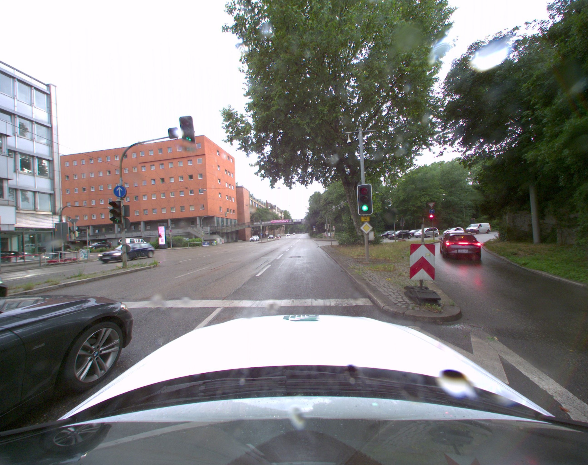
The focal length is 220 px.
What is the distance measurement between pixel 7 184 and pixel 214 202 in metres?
42.5

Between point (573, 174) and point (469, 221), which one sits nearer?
point (573, 174)

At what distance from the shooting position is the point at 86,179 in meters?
62.4

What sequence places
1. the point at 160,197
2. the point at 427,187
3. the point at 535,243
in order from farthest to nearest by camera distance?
the point at 160,197 → the point at 427,187 → the point at 535,243

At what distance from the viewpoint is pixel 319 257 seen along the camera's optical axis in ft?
45.9

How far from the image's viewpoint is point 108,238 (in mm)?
61264

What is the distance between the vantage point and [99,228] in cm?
6533

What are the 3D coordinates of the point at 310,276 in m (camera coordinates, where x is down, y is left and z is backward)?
(1.56, -0.42, -7.67)

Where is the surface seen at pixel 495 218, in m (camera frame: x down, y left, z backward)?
(-1.16, -18.87, -21.07)

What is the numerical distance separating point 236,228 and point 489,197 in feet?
185

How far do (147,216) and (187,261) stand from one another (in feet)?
186

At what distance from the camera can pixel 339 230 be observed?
2275 inches

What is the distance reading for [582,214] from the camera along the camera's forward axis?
386 inches

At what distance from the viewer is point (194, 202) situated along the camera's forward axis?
56905 mm

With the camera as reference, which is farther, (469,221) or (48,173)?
(469,221)

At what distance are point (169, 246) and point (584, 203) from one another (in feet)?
171

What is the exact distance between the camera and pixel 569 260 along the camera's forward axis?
30.1 ft

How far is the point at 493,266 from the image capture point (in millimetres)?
9846

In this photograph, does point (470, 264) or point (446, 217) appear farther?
point (446, 217)

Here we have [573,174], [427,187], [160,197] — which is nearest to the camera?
[573,174]

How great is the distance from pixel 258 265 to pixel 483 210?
2239 centimetres

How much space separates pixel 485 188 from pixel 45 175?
43979 mm

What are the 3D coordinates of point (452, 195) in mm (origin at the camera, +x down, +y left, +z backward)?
(-9662, -41838, -59851)
